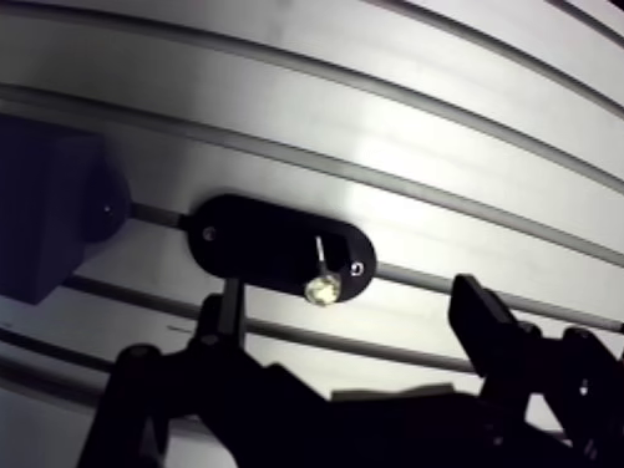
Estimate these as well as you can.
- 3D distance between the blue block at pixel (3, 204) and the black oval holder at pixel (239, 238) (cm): 12.1
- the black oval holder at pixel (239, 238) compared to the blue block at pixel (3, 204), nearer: blue block
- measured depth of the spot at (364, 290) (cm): 26.5
